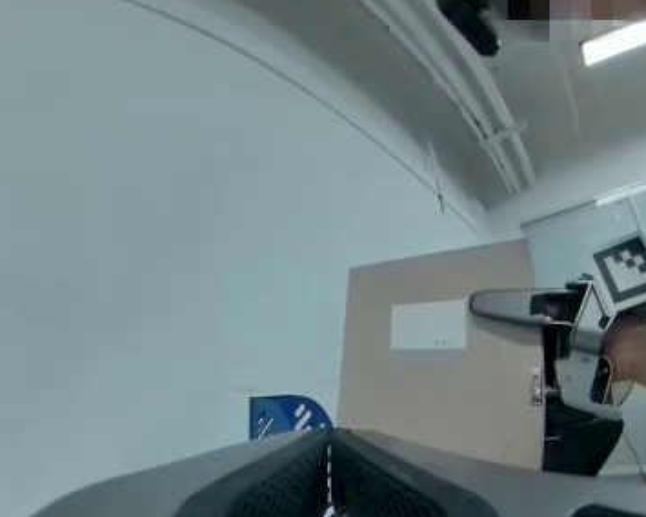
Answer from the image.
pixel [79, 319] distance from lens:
37 centimeters
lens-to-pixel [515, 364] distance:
23 centimeters
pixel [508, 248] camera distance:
28 centimeters
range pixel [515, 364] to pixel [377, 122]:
160 centimeters
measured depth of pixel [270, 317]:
63 centimeters
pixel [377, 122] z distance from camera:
155 centimeters
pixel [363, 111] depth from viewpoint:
146 centimeters
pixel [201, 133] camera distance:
66 centimeters
